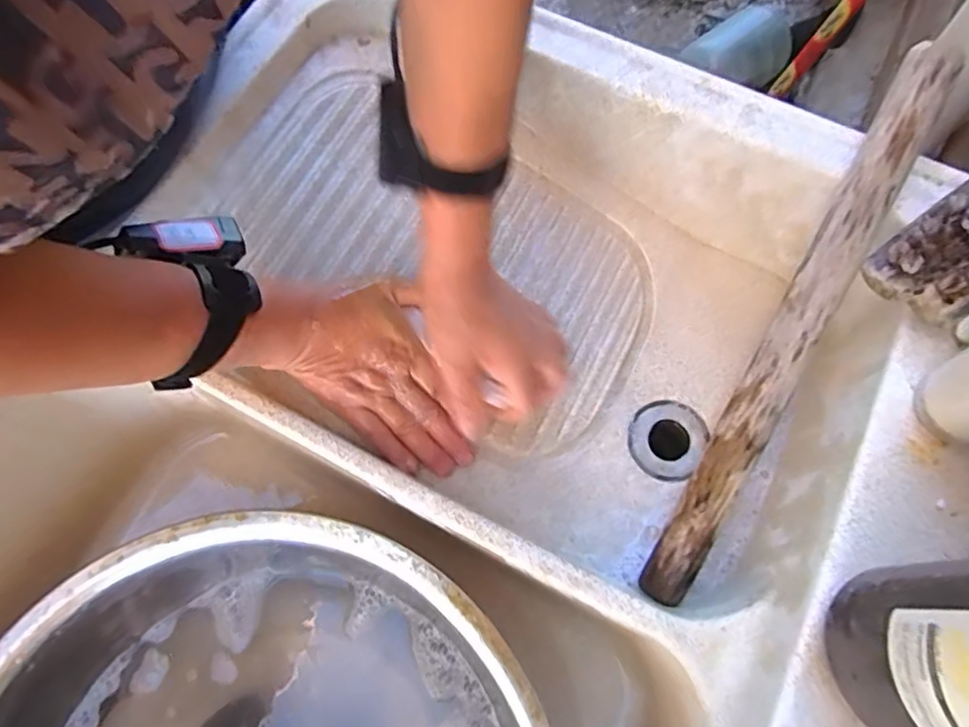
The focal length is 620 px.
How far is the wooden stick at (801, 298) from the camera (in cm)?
41.9
